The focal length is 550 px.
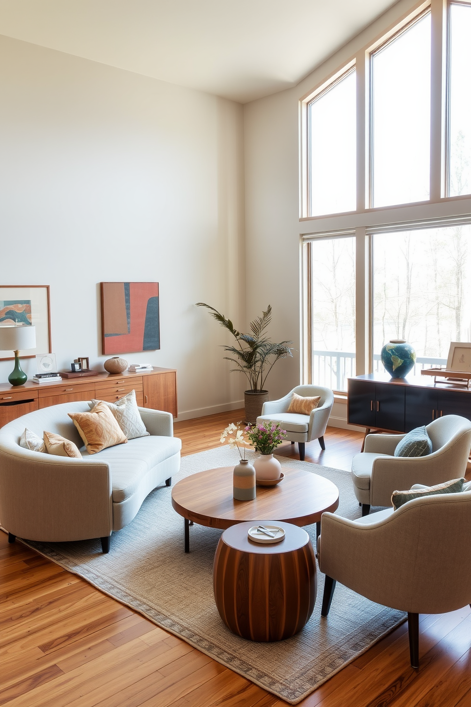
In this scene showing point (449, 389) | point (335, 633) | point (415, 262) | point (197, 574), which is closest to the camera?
point (335, 633)

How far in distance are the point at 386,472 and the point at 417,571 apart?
54.2 inches

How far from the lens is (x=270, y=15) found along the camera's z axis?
598 cm

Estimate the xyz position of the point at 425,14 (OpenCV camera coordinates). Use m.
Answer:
(2.07, -3.69, 6.03)

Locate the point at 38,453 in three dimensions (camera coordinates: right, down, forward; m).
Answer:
(-1.27, 0.64, 3.57)

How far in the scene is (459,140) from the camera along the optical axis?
5.80m

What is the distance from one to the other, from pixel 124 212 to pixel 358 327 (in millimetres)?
3180

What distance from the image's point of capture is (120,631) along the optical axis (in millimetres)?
2811

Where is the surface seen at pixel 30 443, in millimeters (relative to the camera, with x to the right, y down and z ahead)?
(-1403, 613, 3793)

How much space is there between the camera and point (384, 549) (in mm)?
2510

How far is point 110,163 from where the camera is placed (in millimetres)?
6574

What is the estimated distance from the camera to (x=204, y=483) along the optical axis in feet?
12.9

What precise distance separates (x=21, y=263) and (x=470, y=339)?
482cm

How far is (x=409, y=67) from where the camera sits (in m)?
6.20

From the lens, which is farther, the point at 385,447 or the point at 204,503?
the point at 385,447

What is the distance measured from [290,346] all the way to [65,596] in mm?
5019

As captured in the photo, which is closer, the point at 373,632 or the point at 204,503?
the point at 373,632

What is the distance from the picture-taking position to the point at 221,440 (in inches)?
134

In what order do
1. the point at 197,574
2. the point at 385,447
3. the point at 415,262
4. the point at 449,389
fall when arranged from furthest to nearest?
the point at 415,262
the point at 449,389
the point at 385,447
the point at 197,574

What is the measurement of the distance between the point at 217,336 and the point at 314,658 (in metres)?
5.66

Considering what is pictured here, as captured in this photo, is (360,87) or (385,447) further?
(360,87)

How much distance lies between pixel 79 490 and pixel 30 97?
438 centimetres

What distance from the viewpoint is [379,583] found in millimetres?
2551
